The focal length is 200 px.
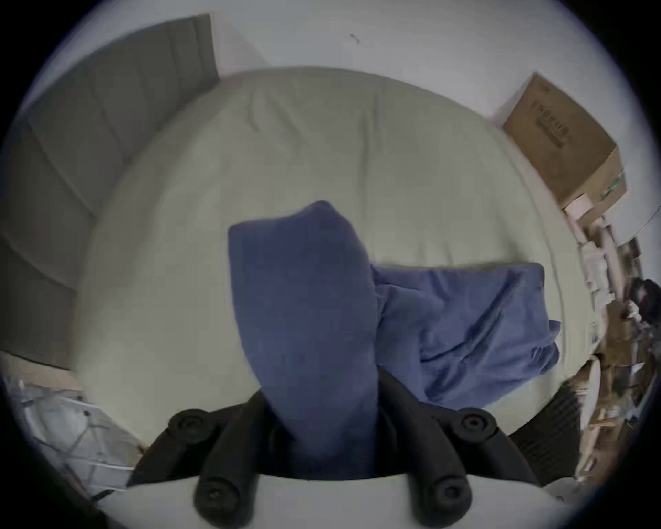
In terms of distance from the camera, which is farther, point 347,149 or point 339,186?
point 347,149

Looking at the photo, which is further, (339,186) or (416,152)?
(416,152)

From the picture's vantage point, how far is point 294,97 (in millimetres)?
373

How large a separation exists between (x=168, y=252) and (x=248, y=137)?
0.799ft

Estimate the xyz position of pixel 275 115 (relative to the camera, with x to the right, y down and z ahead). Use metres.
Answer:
(-0.116, -0.319, 0.326)

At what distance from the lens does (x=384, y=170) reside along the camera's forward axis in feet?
0.877

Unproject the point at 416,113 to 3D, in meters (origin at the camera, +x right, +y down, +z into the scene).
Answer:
(0.227, -0.405, 0.386)

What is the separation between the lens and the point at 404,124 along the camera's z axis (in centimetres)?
34.1

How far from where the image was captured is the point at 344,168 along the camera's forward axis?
0.860 ft

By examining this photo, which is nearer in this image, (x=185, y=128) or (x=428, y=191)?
(x=428, y=191)

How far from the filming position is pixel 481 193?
0.901ft

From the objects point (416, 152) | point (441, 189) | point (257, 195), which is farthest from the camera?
point (416, 152)

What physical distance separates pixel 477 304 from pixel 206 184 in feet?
1.377

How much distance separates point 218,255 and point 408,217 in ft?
0.778

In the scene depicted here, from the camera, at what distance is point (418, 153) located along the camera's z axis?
0.296 m

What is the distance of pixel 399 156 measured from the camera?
0.286 metres

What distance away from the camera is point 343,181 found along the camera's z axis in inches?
9.90

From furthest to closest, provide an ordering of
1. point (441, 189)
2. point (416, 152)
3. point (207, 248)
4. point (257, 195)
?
point (416, 152), point (441, 189), point (257, 195), point (207, 248)

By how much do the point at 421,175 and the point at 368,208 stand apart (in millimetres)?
127

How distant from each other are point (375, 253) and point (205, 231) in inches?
8.26

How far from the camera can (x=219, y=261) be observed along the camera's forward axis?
200 mm

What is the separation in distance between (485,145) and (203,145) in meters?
0.713

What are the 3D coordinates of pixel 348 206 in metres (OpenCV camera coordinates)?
(0.022, -0.074, 0.235)
